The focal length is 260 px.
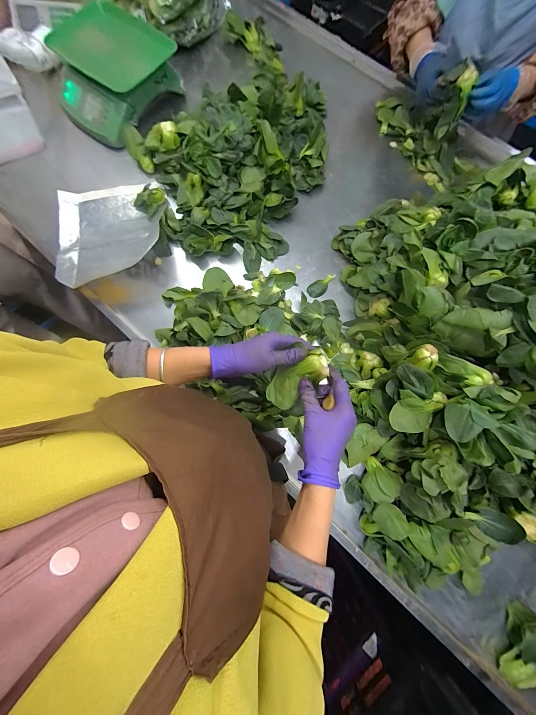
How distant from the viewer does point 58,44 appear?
2.186 feet

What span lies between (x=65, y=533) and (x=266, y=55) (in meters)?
1.16

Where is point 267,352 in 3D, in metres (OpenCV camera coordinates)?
(-0.001, -0.007, 0.383)

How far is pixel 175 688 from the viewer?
0.13m

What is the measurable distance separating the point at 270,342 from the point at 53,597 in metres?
0.32

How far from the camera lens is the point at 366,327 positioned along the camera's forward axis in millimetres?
574

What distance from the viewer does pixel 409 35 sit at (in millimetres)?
659

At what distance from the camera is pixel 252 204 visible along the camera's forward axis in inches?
26.03

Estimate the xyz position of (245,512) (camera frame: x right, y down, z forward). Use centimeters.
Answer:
(-2.3, 15.2, 25.7)

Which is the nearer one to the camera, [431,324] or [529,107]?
[431,324]

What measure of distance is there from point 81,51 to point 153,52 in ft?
0.57

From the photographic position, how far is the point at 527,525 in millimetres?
471

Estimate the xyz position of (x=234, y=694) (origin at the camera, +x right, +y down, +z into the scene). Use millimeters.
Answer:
(-19, 196, 153)

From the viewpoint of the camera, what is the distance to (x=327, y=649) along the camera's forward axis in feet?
3.23

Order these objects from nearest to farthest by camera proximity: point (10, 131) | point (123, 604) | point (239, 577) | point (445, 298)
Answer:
point (123, 604), point (239, 577), point (445, 298), point (10, 131)

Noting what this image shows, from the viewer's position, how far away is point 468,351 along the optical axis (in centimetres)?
43.2

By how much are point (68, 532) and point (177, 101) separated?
3.543 ft

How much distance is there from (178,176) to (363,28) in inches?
46.41

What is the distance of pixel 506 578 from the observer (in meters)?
0.51

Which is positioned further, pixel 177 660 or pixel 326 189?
pixel 326 189

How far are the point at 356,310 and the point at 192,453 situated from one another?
527 mm

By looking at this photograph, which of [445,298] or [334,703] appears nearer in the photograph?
[445,298]

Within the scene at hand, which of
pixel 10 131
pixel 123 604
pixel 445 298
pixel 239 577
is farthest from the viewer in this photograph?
pixel 10 131
